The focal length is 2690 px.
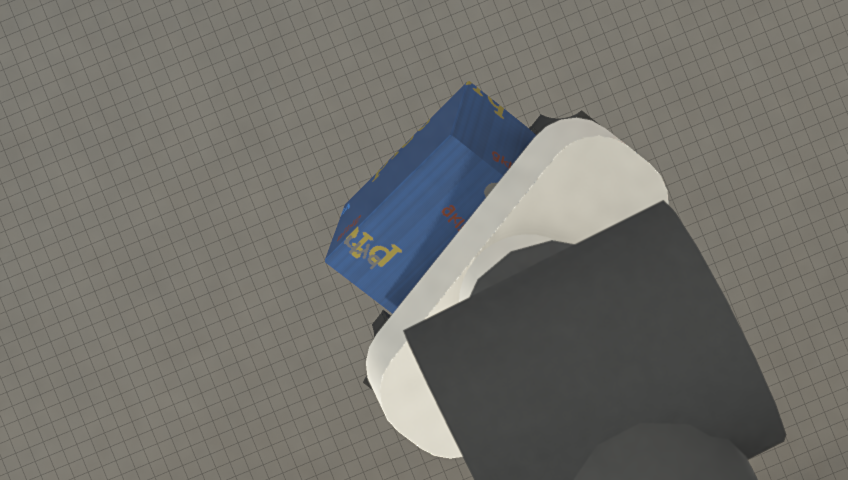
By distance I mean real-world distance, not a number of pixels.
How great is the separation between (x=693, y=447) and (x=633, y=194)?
0.584 feet

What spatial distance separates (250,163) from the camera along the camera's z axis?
6.924ft

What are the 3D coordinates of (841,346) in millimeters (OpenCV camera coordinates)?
(328, 84, 2111)

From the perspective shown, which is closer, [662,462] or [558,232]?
[662,462]

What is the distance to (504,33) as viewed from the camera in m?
2.110

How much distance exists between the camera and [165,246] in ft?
6.924

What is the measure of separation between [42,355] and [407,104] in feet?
1.142

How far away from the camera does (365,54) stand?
6.923ft

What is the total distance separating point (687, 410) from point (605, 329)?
3.5cm

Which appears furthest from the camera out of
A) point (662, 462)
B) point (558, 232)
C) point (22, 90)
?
point (22, 90)

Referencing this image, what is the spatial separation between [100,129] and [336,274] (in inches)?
8.56

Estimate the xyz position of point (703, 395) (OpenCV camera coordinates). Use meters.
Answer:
(0.084, 0.047, 0.806)

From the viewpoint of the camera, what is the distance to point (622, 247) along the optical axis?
0.823m

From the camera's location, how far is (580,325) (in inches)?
31.85

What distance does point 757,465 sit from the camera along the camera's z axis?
211.2 centimetres

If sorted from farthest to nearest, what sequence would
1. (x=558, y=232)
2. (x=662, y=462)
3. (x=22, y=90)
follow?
(x=22, y=90), (x=558, y=232), (x=662, y=462)

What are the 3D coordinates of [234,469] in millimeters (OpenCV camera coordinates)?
(-149, 180, 2111)

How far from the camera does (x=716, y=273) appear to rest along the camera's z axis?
2111mm

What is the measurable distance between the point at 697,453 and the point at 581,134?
0.628 feet

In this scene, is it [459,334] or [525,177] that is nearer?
[459,334]

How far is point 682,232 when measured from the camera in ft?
2.685

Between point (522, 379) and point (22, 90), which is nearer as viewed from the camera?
point (522, 379)
